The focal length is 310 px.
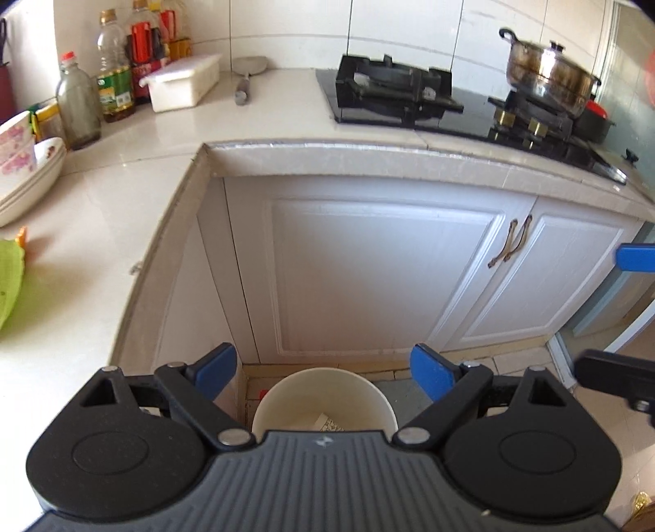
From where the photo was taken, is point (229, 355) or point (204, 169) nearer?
point (229, 355)

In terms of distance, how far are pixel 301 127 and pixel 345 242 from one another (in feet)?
0.776

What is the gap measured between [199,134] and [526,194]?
1.871 ft

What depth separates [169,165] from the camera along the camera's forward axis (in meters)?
0.301

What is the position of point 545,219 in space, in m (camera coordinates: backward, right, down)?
(-0.550, 0.497, -0.124)

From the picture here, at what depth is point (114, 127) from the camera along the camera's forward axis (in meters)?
0.409

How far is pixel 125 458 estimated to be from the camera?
43mm

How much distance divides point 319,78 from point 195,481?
0.738m

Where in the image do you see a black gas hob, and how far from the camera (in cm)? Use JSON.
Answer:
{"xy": [393, 90], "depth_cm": 51.2}

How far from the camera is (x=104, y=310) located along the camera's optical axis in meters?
0.170

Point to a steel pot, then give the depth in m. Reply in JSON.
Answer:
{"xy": [549, 78], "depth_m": 0.476}

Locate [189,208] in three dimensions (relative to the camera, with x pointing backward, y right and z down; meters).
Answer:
(-0.298, -0.144, -0.070)

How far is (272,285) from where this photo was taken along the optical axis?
25.33 inches

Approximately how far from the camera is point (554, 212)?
53.3cm

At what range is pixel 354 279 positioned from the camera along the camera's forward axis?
2.107ft

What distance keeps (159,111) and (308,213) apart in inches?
13.43

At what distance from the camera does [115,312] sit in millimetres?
170

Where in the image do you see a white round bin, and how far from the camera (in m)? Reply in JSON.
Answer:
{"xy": [287, 393], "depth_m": 0.539}

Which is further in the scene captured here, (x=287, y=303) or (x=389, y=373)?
(x=389, y=373)
